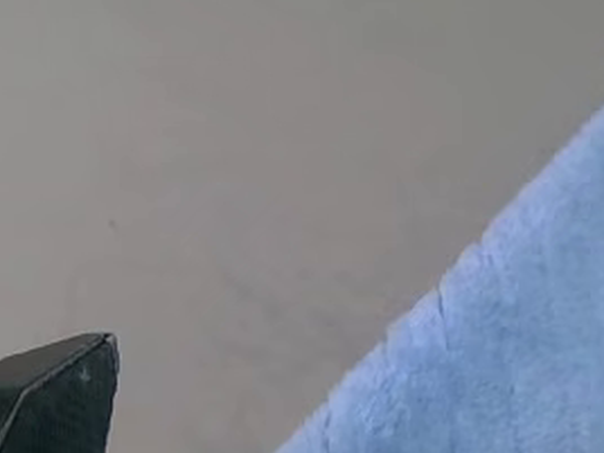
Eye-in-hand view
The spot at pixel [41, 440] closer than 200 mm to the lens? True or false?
true
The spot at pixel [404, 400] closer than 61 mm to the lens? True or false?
false
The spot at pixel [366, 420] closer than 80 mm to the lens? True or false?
false
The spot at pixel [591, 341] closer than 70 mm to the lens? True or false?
false
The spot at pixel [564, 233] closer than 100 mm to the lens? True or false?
false
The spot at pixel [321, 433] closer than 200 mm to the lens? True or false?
true
